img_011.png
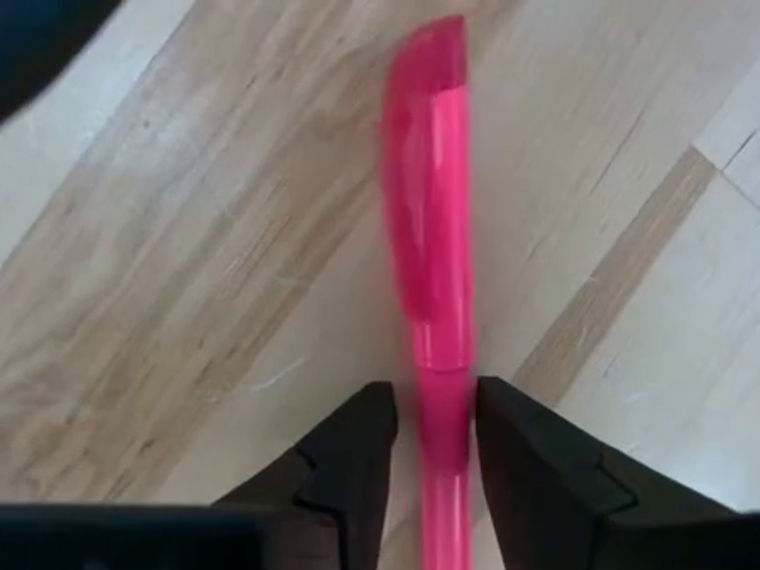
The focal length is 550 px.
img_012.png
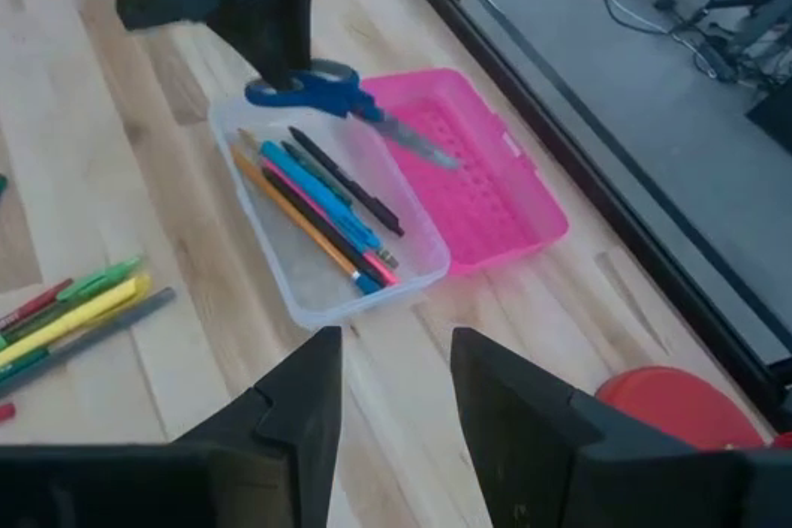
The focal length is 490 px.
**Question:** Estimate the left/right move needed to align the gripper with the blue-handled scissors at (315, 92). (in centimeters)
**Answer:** Something like 3.6 centimetres left.

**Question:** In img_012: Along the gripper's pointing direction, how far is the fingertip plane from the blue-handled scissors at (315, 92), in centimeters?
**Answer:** About 26.1 centimetres, forward only.

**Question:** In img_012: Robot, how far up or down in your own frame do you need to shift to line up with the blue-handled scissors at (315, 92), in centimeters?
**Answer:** Estimate: 4.8 centimetres up.

